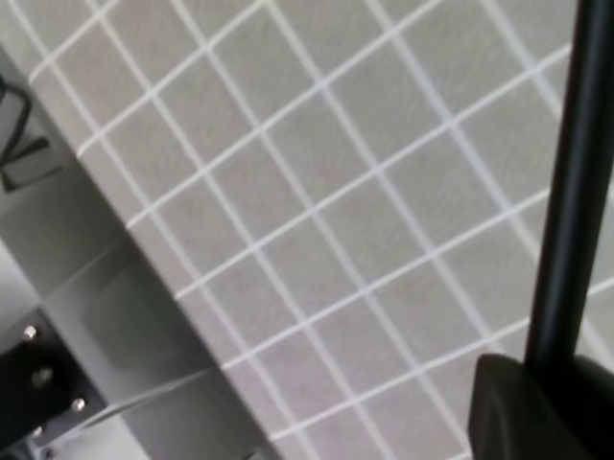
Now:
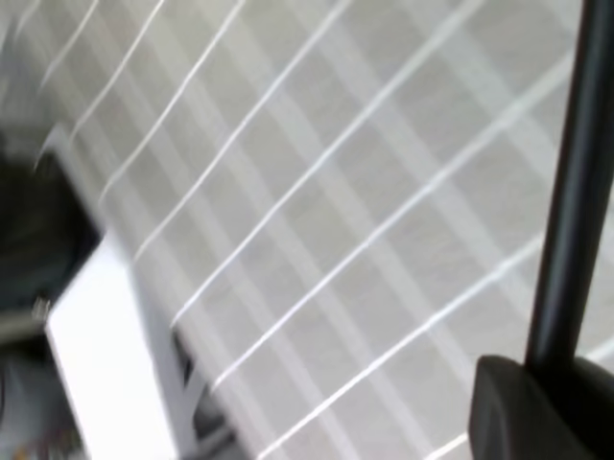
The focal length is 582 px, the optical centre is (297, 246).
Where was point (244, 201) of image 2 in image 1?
out of view
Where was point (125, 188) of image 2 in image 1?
out of view
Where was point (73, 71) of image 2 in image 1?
out of view
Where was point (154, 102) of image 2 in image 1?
out of view
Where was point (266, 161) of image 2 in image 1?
out of view
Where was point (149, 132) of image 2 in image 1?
out of view
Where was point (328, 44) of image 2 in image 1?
out of view
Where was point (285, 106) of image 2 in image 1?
out of view
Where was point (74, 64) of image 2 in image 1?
out of view
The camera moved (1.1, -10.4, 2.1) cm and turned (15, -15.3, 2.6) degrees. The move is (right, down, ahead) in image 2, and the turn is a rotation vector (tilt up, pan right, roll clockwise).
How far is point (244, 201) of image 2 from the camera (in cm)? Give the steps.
In image 1: out of view, so can't triangulate
Depth ~ 31.5 cm
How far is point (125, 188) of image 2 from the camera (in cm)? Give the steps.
In image 1: out of view, so can't triangulate
Depth ~ 37.0 cm
